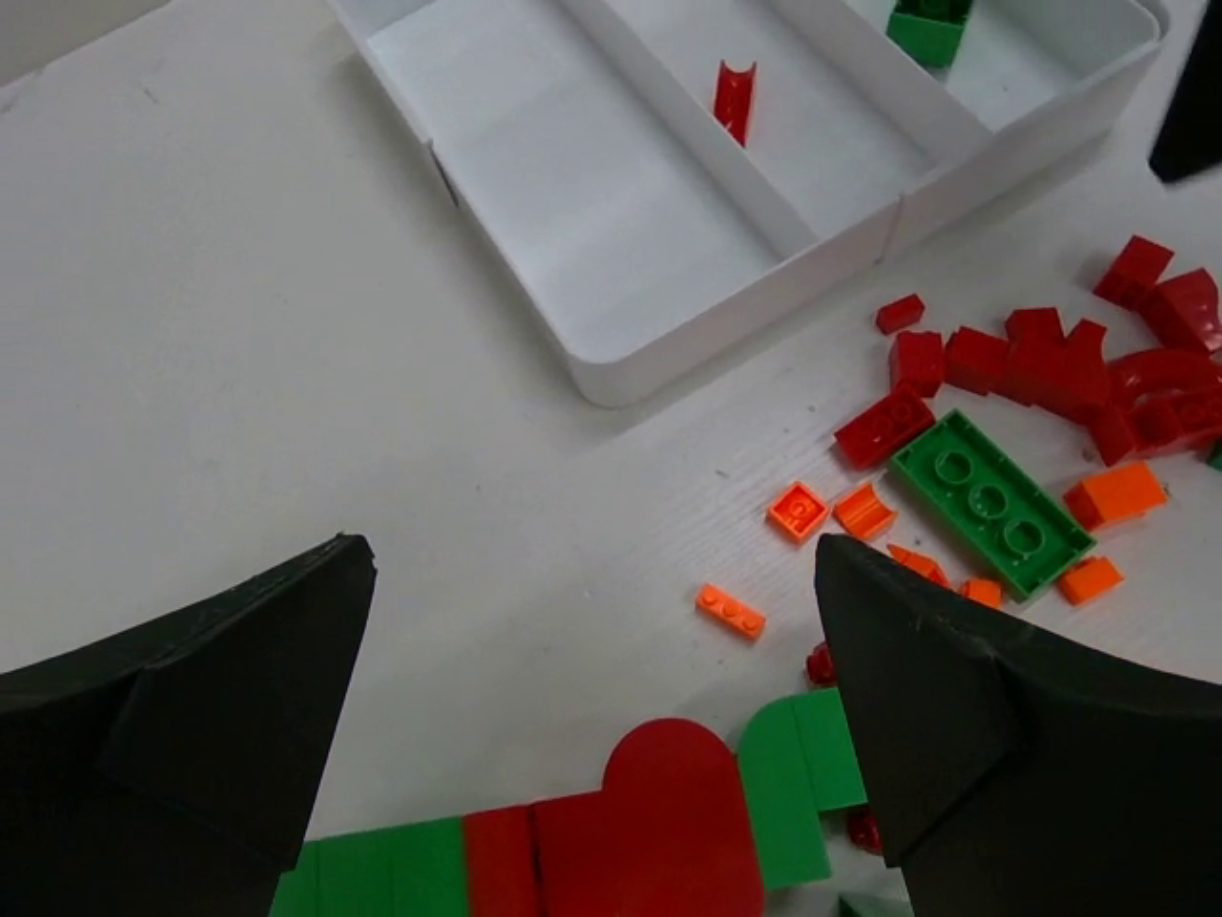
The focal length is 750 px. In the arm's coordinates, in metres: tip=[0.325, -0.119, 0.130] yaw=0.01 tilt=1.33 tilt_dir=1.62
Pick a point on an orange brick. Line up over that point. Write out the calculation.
Orange brick: pixel (715, 602)
Spot straight below the gripper: (644, 661)
Offset right in the image ≈ 0.025 m
Offset up in the image ≈ 0.018 m
Image right, in the arm's axes = (cos(yaw), sin(yaw)) = (cos(0.01), sin(0.01)) = (1.000, 0.010)
Image up, in the arm's axes = (-sin(yaw), cos(yaw)) = (-0.010, 1.000)
Move = offset right × image right + offset up × image up = 0.025 × (1.000, 0.010) + 0.018 × (-0.010, 1.000) = (0.025, 0.018) m
Target = tip + move = (0.325, -0.119) + (0.025, 0.018) = (0.350, -0.101) m
Distance to move = √(0.025² + 0.018²) = 0.031 m
Already lined up (within 0.02 m)? 0.031 ≥ 0.02, so no
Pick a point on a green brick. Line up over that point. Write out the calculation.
Green brick: pixel (951, 467)
Spot straight below the gripper: (644, 661)
Offset right in the image ≈ 0.111 m
Offset up in the image ≈ 0.063 m
Image right, in the arm's axes = (cos(yaw), sin(yaw)) = (cos(0.01), sin(0.01)) = (1.000, 0.010)
Image up, in the arm's axes = (-sin(yaw), cos(yaw)) = (-0.010, 1.000)
Move = offset right × image right + offset up × image up = 0.111 × (1.000, 0.010) + 0.063 × (-0.010, 1.000) = (0.110, 0.064) m
Target = tip + move = (0.325, -0.119) + (0.110, 0.064) = (0.435, -0.055) m
Distance to move = √(0.110² + 0.064²) = 0.127 m
Already lined up (within 0.02 m)? 0.127 ≥ 0.02, so no
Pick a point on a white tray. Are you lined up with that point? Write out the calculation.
White tray: pixel (655, 239)
Spot straight below the gripper: (644, 661)
Offset right in the image ≈ 0.009 m
Offset up in the image ≈ 0.174 m
Image right, in the arm's axes = (cos(yaw), sin(yaw)) = (cos(0.01), sin(0.01)) = (1.000, 0.010)
Image up, in the arm's axes = (-sin(yaw), cos(yaw)) = (-0.010, 1.000)
Move = offset right × image right + offset up × image up = 0.009 × (1.000, 0.010) + 0.174 × (-0.010, 1.000) = (0.007, 0.174) m
Target = tip + move = (0.325, -0.119) + (0.007, 0.174) = (0.332, 0.055) m
Distance to move = √(0.007² + 0.174²) = 0.174 m
Lined up (within 0.02 m)? 0.174 ≥ 0.02, so no
